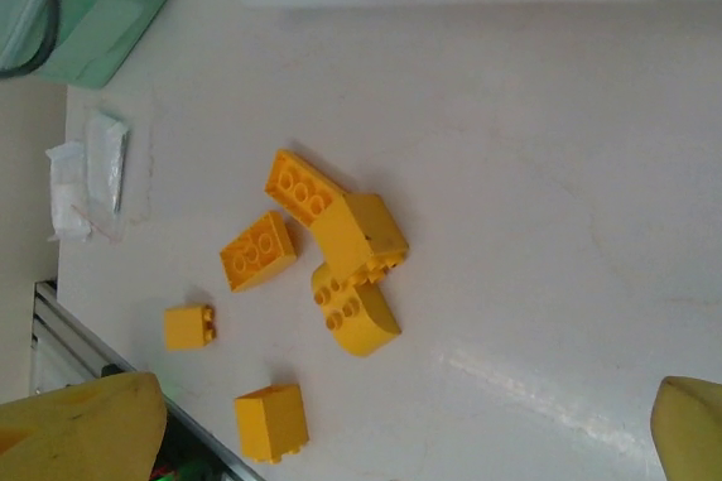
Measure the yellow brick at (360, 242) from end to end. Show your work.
Physical span ≈ 5.1 cm
Edge pixels: (336, 199), (381, 278)
Apparent span = sqrt((381 - 336)^2 + (278 - 199)^2) = 91 px
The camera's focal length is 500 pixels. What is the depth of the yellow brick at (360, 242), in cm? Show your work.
Distance from the camera = focal length * physical span / apparent span = 500 * 5.1 / 91 = 28.0 cm
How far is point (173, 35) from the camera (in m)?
0.415
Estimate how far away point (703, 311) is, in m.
0.193
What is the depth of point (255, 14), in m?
0.351
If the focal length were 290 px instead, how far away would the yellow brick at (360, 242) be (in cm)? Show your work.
Distance from the camera = focal length * physical span / apparent span = 290 * 5.1 / 91 = 16.3 cm
